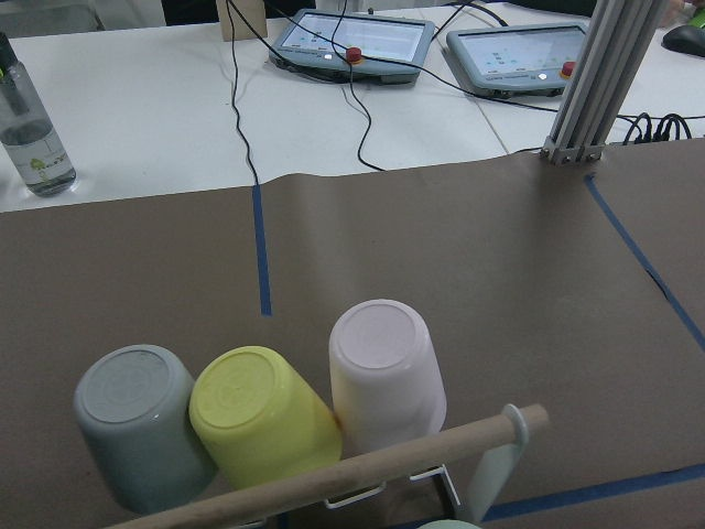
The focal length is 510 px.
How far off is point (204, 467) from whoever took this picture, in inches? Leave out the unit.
11.5
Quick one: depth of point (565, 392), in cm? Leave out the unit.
44.2
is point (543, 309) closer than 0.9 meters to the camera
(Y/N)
Y
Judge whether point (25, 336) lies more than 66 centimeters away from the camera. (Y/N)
N
